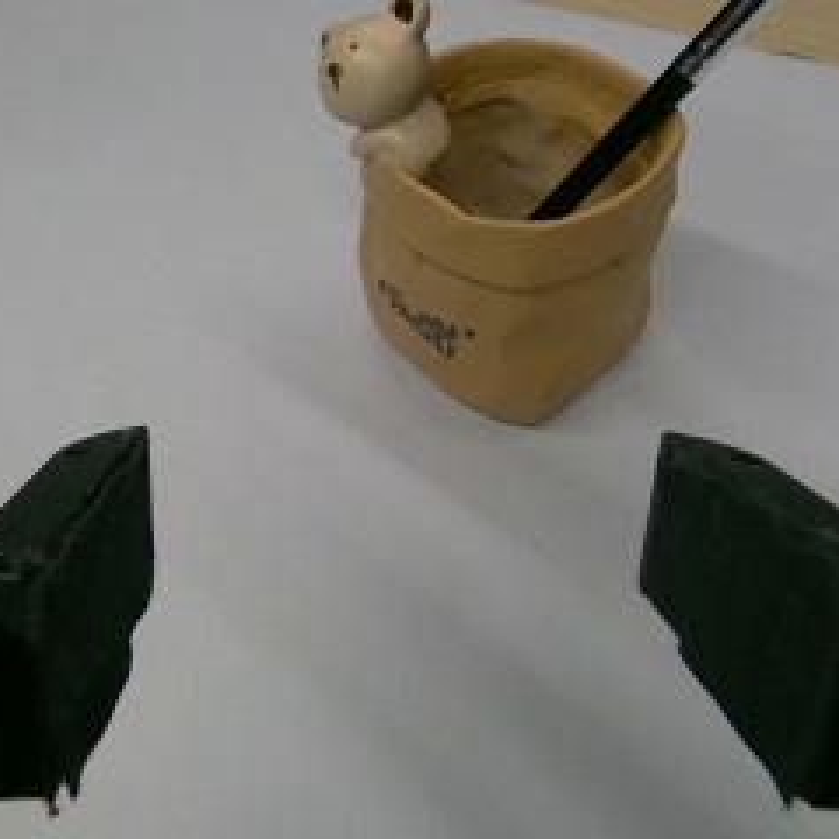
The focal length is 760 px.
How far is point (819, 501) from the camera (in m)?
0.079
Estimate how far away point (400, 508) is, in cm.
21.3
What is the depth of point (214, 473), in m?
0.233
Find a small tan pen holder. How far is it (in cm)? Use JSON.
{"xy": [519, 246], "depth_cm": 16.7}
